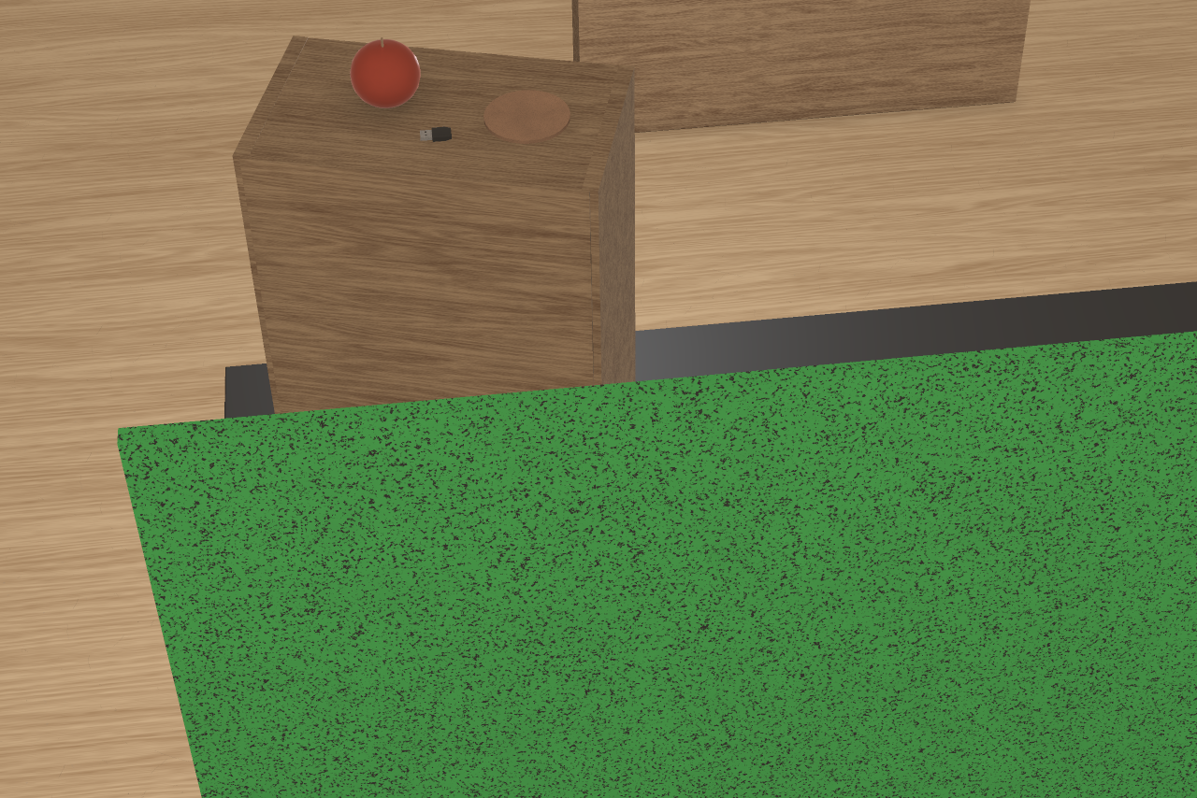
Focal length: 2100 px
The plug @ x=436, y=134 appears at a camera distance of 2.11 meters.
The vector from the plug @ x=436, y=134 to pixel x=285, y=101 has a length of 0.18 meters.
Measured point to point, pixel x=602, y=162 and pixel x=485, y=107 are 0.15 meters apart.
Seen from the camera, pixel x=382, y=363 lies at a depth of 2.26 meters.
